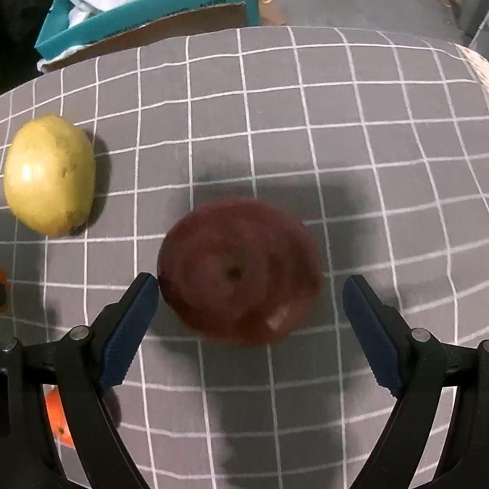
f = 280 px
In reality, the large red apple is seven centimetres wide.
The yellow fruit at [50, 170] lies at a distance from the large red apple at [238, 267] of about twelve centimetres.
